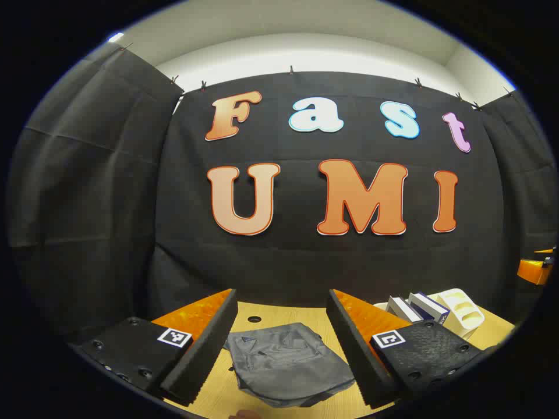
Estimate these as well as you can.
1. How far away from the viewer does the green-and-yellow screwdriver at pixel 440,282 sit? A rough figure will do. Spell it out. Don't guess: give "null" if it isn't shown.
null
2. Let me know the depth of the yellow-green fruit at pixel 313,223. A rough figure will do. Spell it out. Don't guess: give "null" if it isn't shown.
null
